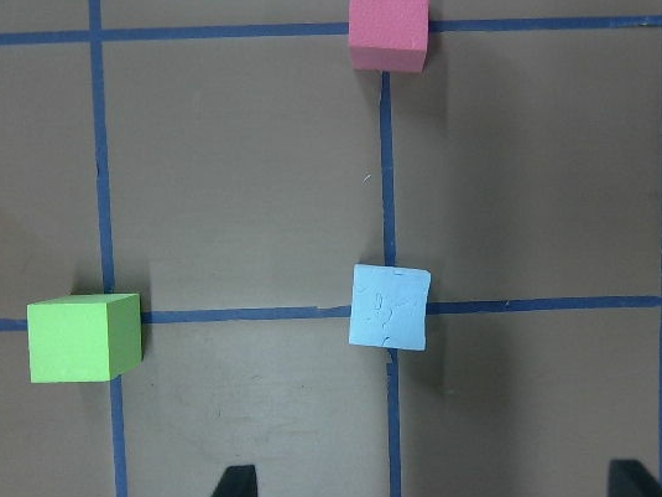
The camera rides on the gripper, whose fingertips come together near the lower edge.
The lateral move that lines the hand up with the block near 85,337 is 9.8 inches left.
Along the tool axis, the block near 85,337 sits beyond the tool tip by 11.4 inches.
